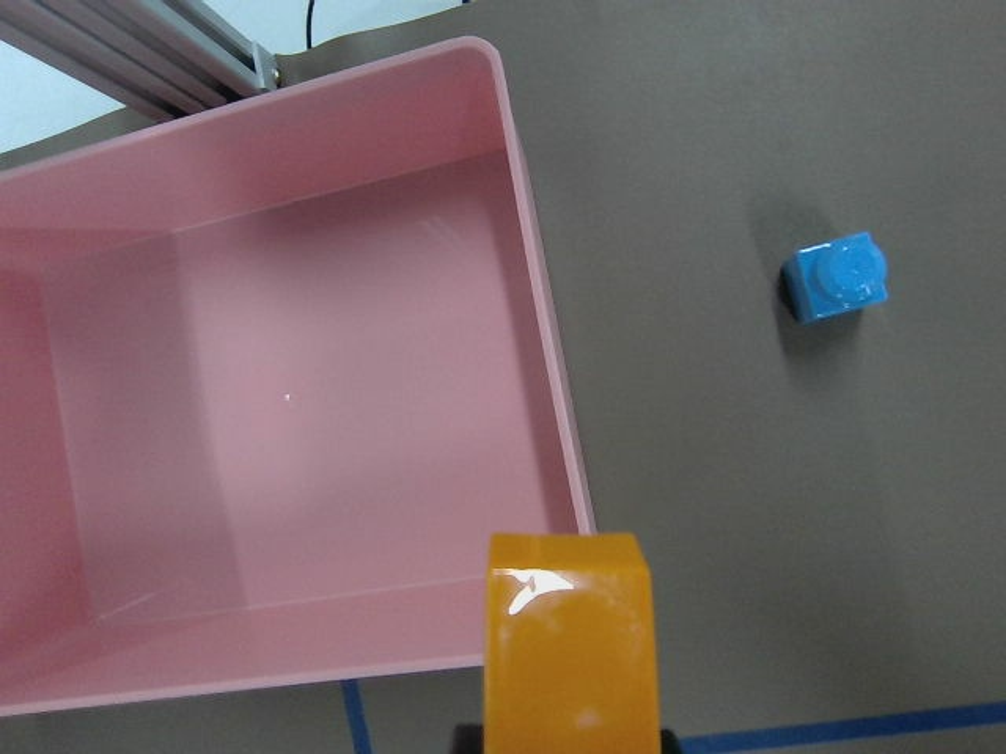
how wide would u say the small blue block is
(in centimetres)
Answer: 3.0
How long does the small blue block measure from end to end? (in centimetres)
Answer: 4.4
